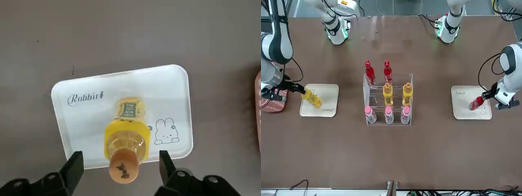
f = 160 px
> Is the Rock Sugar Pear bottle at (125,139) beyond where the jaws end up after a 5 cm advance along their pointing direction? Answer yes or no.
no
